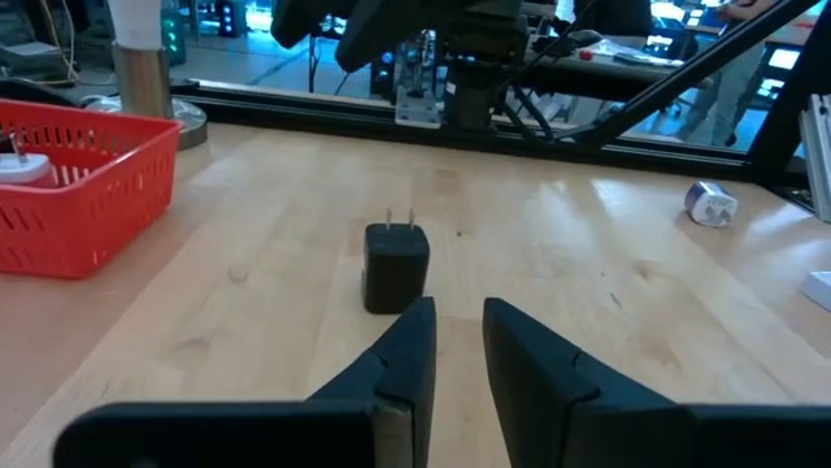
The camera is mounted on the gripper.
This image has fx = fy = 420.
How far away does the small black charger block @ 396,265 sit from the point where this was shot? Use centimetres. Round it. Maybe 21 centimetres.
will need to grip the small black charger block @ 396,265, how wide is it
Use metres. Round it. That'd be about 0.03 metres.
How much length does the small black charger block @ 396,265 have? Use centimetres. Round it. 5 centimetres or so.
